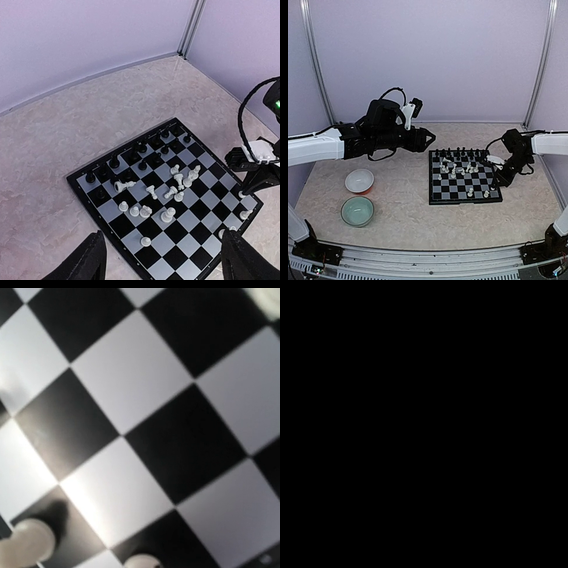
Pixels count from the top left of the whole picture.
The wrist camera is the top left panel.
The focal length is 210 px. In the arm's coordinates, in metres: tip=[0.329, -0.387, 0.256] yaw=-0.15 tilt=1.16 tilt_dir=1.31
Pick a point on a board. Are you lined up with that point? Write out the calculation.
Board: pixel (201, 224)
Where the gripper would land if lowered straight down: (127, 270)
Gap right in the image ~ 0.125 m
Gap up in the image ~ 0.080 m
Image right, in the arm's axes = (cos(yaw), sin(yaw)) = (cos(-0.15), sin(-0.15)) = (0.989, -0.149)
Image up, in the arm's axes = (-sin(yaw), cos(yaw)) = (0.149, 0.989)
Move = gap right * image right + gap up * image up = 0.125 * (0.989, -0.149) + 0.080 * (0.149, 0.989) = (0.136, 0.060) m
Target = tip + move = (0.329, -0.387) + (0.136, 0.060) = (0.465, -0.327) m
Distance to move = sqrt(0.136**2 + 0.060**2) = 0.149 m
Lined up (within 0.02 m)? 0.149 >= 0.02, so no
